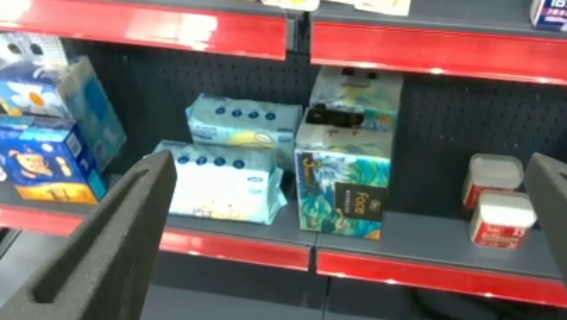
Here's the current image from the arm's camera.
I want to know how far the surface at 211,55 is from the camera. 79.6 cm
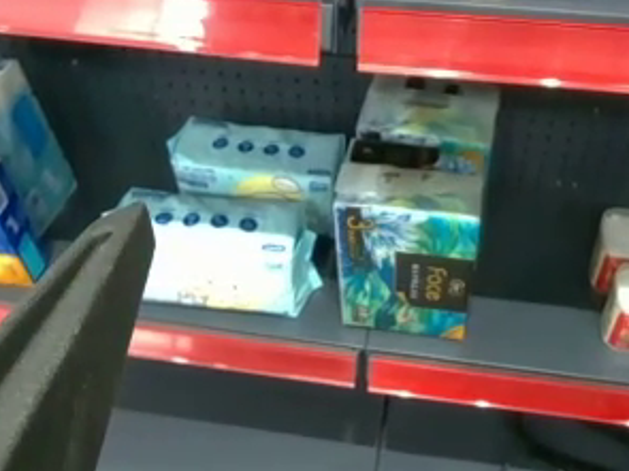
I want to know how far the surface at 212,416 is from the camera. 105.5 cm
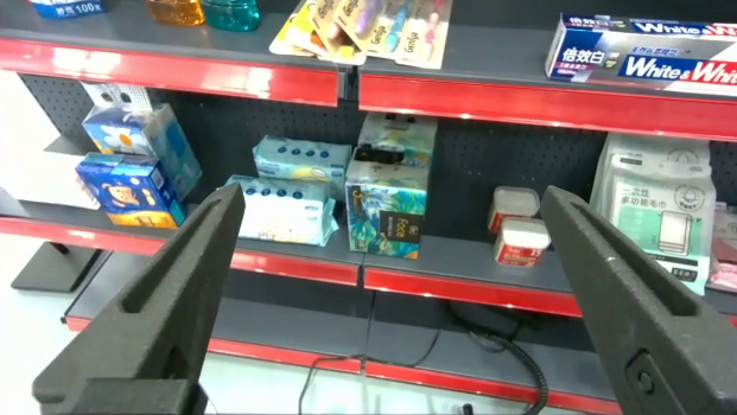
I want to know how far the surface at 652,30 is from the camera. 38.6 cm
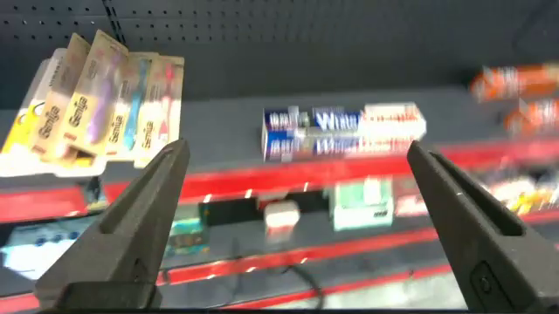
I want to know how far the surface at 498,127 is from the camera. 47.0 cm
